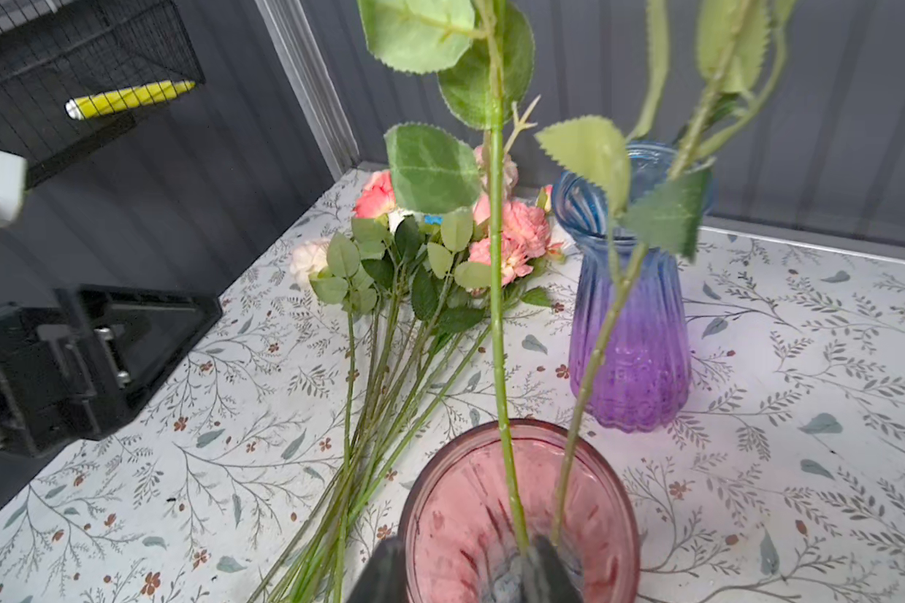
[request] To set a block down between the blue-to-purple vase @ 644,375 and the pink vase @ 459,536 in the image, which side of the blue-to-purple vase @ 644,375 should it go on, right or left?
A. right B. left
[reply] B.
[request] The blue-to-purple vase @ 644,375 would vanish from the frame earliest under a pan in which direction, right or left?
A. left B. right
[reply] A.
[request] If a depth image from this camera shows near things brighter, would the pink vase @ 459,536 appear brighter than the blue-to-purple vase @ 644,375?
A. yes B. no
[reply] A.
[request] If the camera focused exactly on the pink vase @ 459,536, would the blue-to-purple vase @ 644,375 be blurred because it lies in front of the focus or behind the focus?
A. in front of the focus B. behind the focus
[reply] B.
